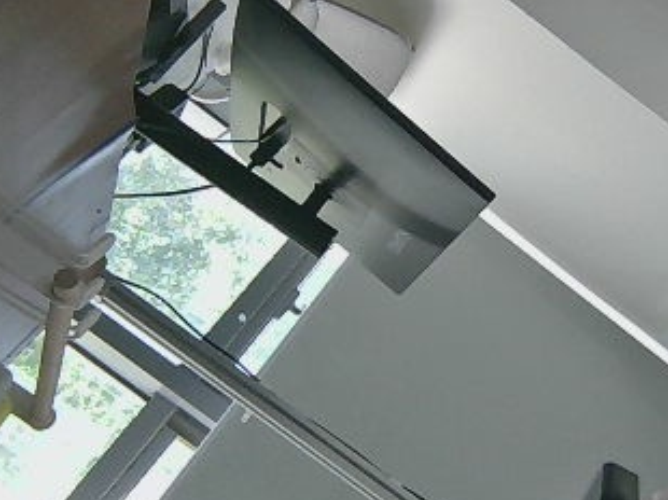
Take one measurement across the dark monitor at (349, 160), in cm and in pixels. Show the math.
Real size ≈ 31.0 cm
Opposite edges: (233, 57), (444, 244)
Size in the image = √((444 − 233)² + (244 − 57)²) = 282 px
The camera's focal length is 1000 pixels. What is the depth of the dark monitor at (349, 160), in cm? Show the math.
Distance = focal length × real size ÷ size in the image = 1000 × 31.0 ÷ 282 = 109.9 cm
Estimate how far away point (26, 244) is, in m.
0.559
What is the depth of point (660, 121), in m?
2.343
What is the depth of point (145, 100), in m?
1.168
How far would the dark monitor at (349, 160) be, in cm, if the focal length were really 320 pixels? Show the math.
Distance = focal length × real size ÷ size in the image = 320 × 31.0 ÷ 282 = 35.2 cm
